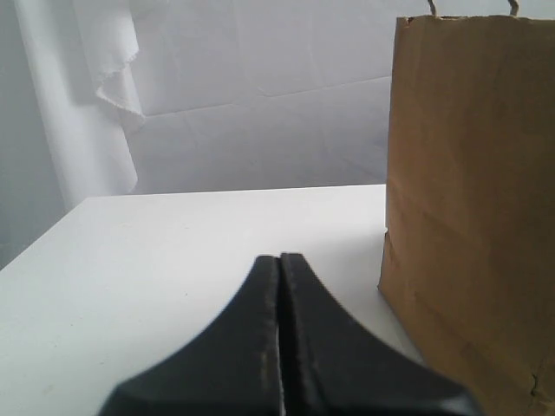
### Pixel (299,16) is it farther from camera than pixel (499,241)?
[1] No [2] Yes
[2] Yes

### Pixel (451,393) is it farther from camera than pixel (466,46)?
[1] Yes [2] No
[2] No

### Pixel (29,276) is it farther from camera than pixel (204,354)?
[1] No [2] Yes
[2] Yes

### Give the depth of pixel (352,142) relative to the camera.
[1] 173.7 cm [2] 81.4 cm [3] 370.5 cm
[2] 81.4 cm

### What's the 3D distance pixel (29,276) to pixel (204,354)?
[1] 224.0 cm [2] 53.3 cm [3] 109.3 cm [4] 459.1 cm
[2] 53.3 cm

### Distance of pixel (299,16) relative to pixel (352,142)?
[1] 44.8 cm [2] 24.6 cm
[2] 24.6 cm

